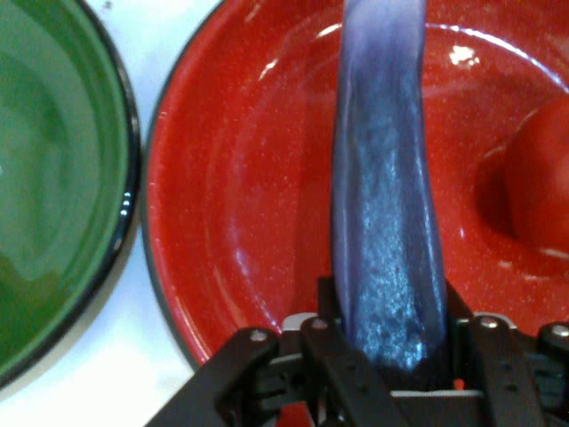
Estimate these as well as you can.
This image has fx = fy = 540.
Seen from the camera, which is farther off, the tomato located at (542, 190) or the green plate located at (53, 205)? The more distant is the green plate.
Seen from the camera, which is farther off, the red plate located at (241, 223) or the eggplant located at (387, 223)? The more distant is the red plate.
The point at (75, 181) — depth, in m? It's 0.247 meters away.
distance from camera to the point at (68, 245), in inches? Around 9.5 inches.
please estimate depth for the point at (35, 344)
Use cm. Looks like 20.8 centimeters.
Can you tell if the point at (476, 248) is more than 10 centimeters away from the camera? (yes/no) yes
